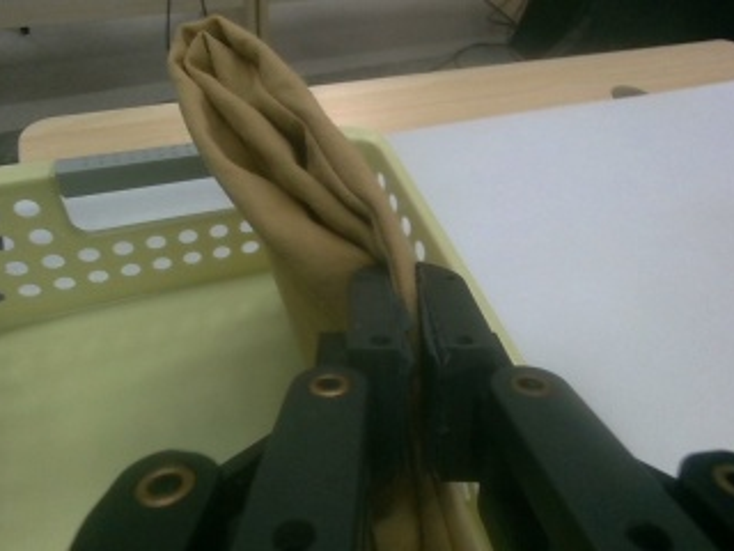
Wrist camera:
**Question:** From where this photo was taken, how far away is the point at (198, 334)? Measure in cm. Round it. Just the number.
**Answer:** 25

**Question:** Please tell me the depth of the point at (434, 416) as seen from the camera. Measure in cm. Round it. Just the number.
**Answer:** 8

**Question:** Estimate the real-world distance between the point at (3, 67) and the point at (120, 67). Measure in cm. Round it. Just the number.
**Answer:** 30

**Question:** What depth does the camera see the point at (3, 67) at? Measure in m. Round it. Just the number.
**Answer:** 1.34

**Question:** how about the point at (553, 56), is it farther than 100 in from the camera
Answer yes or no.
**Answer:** No.

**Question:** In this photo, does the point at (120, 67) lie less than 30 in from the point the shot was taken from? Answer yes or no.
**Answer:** No.

